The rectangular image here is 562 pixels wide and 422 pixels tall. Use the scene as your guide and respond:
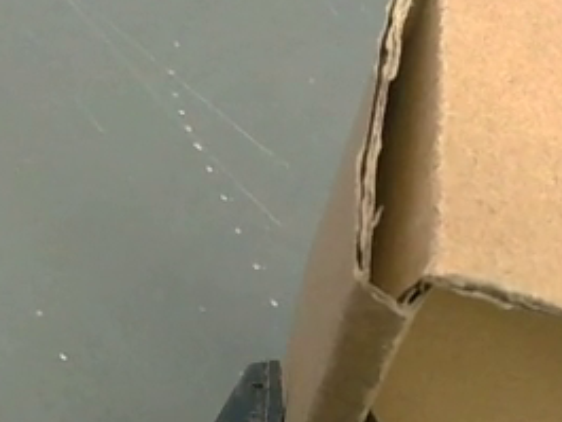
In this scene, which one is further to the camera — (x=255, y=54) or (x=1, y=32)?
(x=255, y=54)

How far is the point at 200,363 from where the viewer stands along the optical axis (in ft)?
0.855

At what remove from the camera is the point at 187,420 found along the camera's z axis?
0.249 metres

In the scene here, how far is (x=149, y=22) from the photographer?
1.125 feet

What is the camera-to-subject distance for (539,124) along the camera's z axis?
0.089 meters

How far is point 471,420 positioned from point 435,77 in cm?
8.6

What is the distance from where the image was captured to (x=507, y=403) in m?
0.154

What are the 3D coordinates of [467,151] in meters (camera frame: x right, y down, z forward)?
(0.019, -0.006, 0.084)

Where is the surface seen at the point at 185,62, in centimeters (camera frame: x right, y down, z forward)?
(-3.8, -5.8, 33.5)

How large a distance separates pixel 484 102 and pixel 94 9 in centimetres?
27.7

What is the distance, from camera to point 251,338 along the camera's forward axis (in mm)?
270

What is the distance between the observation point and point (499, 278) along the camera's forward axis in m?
0.072

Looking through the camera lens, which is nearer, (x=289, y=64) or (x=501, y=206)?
(x=501, y=206)

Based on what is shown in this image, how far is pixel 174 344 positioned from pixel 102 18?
14.6 centimetres

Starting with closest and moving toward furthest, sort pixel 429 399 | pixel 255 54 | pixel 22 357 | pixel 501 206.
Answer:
pixel 501 206
pixel 429 399
pixel 22 357
pixel 255 54

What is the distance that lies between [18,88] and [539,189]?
0.849ft

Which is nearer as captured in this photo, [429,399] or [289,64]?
[429,399]

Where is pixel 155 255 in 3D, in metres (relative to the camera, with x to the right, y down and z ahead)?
(-0.042, 0.015, 0.280)

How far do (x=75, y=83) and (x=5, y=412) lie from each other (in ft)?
0.430

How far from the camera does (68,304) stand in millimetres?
262

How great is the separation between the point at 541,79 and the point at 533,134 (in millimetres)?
11

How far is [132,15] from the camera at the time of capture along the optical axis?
343 mm

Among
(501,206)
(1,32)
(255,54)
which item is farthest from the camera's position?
(255,54)
